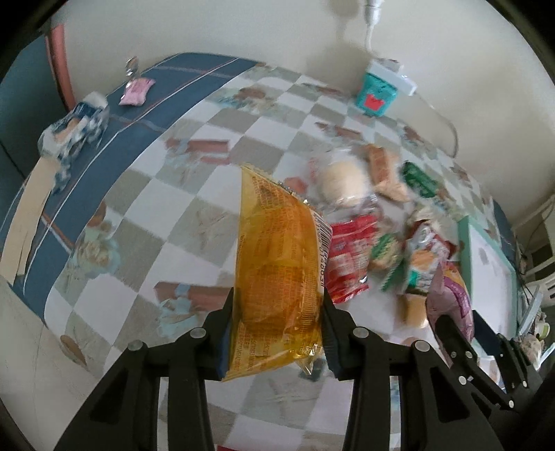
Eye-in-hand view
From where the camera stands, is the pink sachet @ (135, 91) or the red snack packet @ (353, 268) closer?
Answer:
The red snack packet
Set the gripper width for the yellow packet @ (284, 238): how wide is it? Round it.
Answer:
0.04 meters
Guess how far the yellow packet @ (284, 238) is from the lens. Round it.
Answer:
0.10 meters
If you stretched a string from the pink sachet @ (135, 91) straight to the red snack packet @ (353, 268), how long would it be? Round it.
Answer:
0.45 meters
